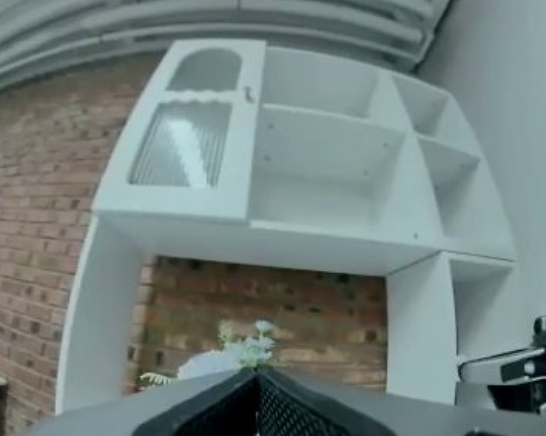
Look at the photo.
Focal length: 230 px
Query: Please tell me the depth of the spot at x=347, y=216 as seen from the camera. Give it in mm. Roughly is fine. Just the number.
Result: 708
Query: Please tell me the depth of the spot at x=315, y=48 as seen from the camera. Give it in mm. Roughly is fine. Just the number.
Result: 1269
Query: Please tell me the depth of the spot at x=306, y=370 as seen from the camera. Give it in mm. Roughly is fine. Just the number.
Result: 557
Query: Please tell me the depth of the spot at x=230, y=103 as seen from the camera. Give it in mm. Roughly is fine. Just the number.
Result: 510
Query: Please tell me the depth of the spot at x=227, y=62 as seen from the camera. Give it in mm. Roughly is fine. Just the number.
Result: 611
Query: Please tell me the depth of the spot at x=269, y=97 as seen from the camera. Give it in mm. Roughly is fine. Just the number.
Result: 803
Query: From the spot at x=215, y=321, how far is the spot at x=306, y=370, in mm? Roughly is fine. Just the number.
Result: 291
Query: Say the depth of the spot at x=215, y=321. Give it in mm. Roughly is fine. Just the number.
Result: 590
